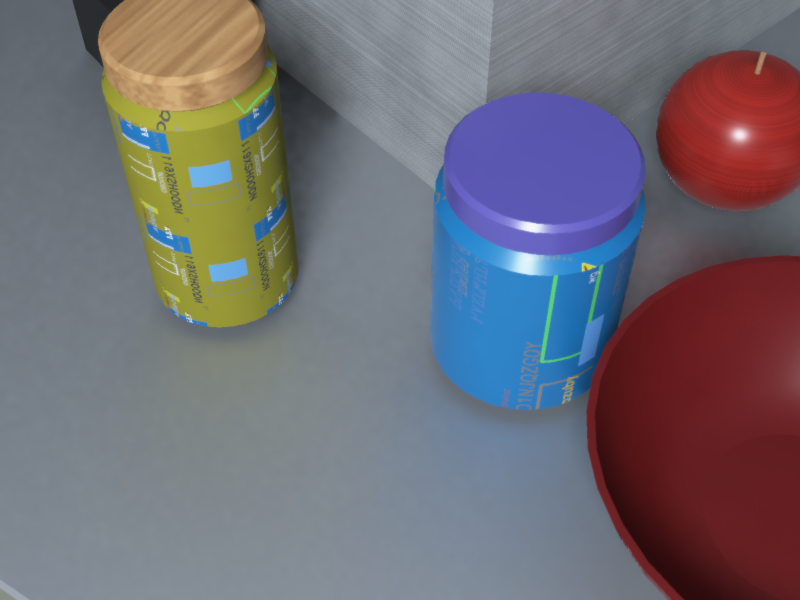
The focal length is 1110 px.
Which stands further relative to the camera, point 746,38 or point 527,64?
point 746,38

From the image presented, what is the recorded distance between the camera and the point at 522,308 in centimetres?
39.3

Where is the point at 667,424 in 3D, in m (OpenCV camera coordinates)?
(0.103, 0.048, 0.428)

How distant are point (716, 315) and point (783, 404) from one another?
47mm

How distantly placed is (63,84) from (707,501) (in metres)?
0.380

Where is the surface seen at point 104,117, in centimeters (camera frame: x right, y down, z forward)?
(-14.9, -9.2, 56.0)

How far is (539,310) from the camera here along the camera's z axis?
1.288 feet

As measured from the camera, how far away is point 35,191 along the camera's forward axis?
52.7 centimetres

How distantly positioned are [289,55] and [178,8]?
0.179 metres

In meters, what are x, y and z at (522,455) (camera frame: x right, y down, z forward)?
(0.048, 0.061, 0.435)

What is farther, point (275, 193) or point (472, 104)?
point (472, 104)

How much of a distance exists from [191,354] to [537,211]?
17.3 cm

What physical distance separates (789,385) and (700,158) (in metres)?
0.106

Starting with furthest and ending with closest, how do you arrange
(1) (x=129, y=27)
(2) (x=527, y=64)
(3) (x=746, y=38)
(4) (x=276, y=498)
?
(3) (x=746, y=38) > (2) (x=527, y=64) > (4) (x=276, y=498) > (1) (x=129, y=27)

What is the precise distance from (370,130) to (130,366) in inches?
6.68

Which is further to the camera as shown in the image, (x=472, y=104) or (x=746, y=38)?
(x=746, y=38)

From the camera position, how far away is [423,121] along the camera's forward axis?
503 millimetres

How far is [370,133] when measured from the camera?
54.7 cm

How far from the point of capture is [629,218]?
0.382m

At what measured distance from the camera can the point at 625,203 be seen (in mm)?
373

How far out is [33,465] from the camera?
1.420ft

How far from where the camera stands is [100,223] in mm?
514

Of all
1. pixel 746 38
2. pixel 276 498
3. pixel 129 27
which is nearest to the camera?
pixel 129 27
